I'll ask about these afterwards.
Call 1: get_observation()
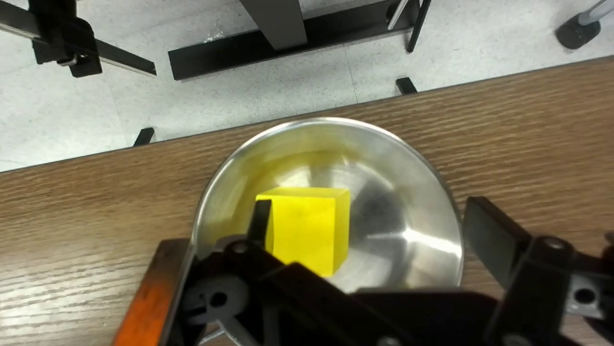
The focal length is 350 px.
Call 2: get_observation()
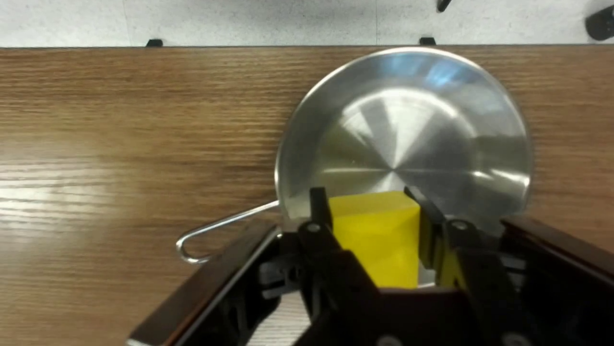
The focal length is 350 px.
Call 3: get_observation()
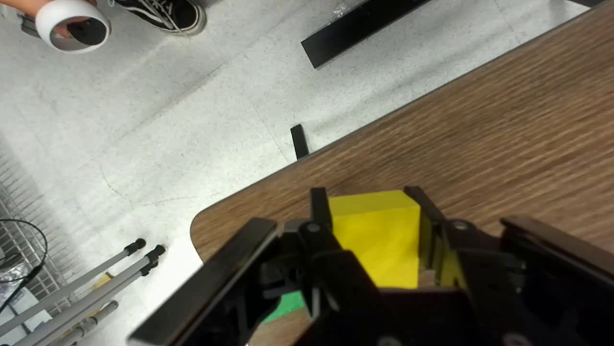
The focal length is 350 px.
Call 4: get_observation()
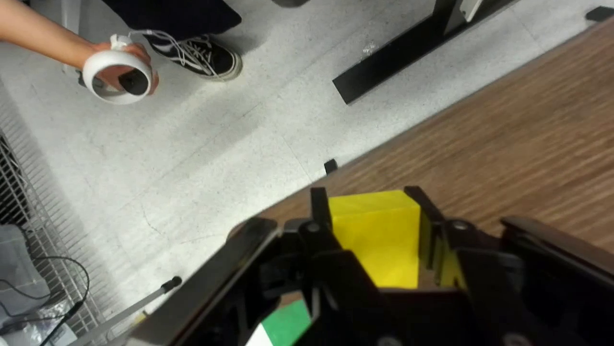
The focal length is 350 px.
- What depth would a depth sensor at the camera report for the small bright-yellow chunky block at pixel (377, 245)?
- around 14.2 centimeters
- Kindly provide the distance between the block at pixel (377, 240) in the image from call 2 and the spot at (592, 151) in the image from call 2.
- around 15.8 centimeters
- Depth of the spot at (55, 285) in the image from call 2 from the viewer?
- around 24.5 centimeters
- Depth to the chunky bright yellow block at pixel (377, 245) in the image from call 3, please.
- around 14.4 centimeters
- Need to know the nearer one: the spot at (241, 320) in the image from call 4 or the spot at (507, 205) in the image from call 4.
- the spot at (241, 320) in the image from call 4
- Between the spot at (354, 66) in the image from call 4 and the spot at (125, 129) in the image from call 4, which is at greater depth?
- the spot at (125, 129) in the image from call 4
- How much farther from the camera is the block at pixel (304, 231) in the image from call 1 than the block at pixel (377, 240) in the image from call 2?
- 3.0 centimeters
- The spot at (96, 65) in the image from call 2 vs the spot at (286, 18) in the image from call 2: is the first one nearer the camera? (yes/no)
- yes
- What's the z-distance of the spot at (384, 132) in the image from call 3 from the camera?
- around 19.9 centimeters
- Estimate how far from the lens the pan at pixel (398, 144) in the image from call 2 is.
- around 20.8 centimeters
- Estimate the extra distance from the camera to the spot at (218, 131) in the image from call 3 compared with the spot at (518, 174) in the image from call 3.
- around 75.0 centimeters
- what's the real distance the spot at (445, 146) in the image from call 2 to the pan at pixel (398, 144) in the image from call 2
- around 2.8 centimeters
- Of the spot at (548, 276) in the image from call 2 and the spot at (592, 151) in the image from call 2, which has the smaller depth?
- the spot at (548, 276) in the image from call 2
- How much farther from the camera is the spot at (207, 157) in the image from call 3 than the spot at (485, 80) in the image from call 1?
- 76.9 centimeters
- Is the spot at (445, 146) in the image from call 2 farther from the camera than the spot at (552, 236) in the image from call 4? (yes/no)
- yes
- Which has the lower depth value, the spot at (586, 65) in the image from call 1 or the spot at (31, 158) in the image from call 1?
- the spot at (586, 65) in the image from call 1
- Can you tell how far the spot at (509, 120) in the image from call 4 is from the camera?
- around 18.2 centimeters
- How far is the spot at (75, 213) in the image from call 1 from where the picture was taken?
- around 21.0 centimeters
